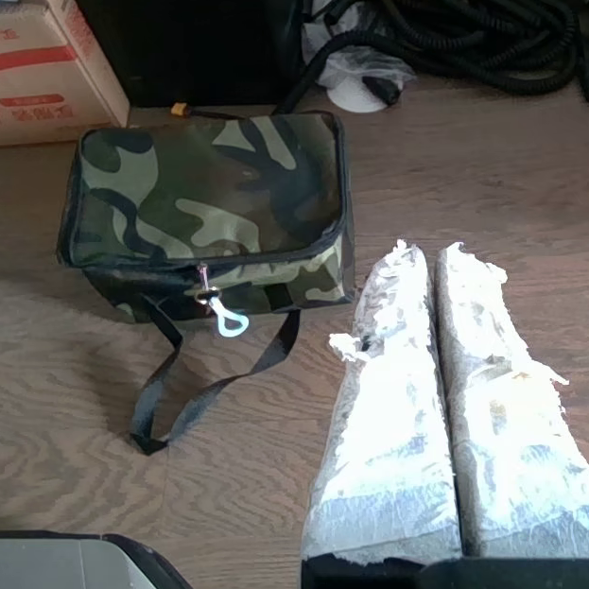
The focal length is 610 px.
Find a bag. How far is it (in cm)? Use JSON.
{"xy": [205, 228], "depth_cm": 66.3}
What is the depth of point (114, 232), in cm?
67.0
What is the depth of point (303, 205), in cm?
67.0
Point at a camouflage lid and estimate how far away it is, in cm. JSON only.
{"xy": [200, 190], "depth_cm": 67.7}
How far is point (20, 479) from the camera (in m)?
0.717
